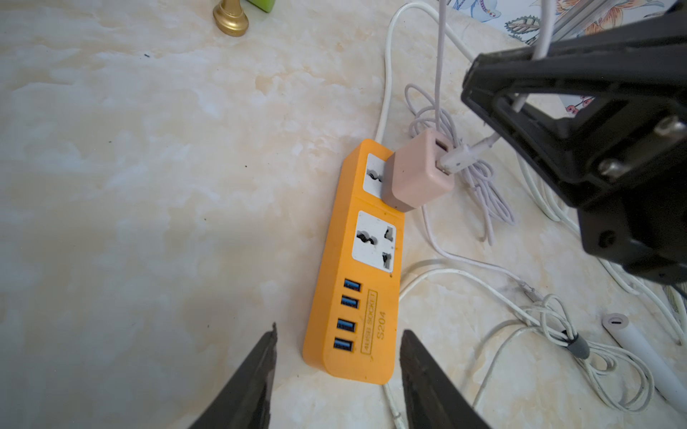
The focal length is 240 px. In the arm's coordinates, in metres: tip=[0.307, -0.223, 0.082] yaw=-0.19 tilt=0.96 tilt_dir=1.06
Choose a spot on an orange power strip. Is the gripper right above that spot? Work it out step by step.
Orange power strip: at (349, 346)
Spot straight below the gripper: (293, 337)
Gap right in the picture ≈ 0.024 m
Gap up in the picture ≈ -0.004 m
Picture right, in the arm's axes = (cos(yaw), sin(yaw)) = (cos(-0.19), sin(-0.19)) = (0.982, -0.189)
Picture up, in the arm's axes = (-sin(yaw), cos(yaw)) = (0.189, 0.982)
Move = gap right × picture right + gap up × picture up = 0.024 × (0.982, -0.189) + (-0.004) × (0.189, 0.982) = (0.023, -0.008) m
Goal = tip + move = (0.307, -0.223) + (0.023, -0.008) = (0.330, -0.231) m
Length of the move = √(0.023² + (-0.008)²) = 0.024 m
Lined up (within 0.02 m)? 0.024 ≥ 0.02, so no
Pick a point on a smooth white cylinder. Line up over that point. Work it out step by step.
Smooth white cylinder: at (619, 326)
Spot straight below the gripper: (293, 337)
Gap right in the picture ≈ 0.393 m
Gap up in the picture ≈ 0.003 m
Picture right, in the arm's axes = (cos(yaw), sin(yaw)) = (cos(-0.19), sin(-0.19)) = (0.982, -0.189)
Picture up, in the arm's axes = (-sin(yaw), cos(yaw)) = (0.189, 0.982)
Move = gap right × picture right + gap up × picture up = 0.393 × (0.982, -0.189) + 0.003 × (0.189, 0.982) = (0.386, -0.071) m
Goal = tip + move = (0.307, -0.223) + (0.386, -0.071) = (0.693, -0.294) m
Length of the move = √(0.386² + (-0.071)²) = 0.392 m
Lined up before the move (within 0.02 m)? 0.392 ≥ 0.02, so no
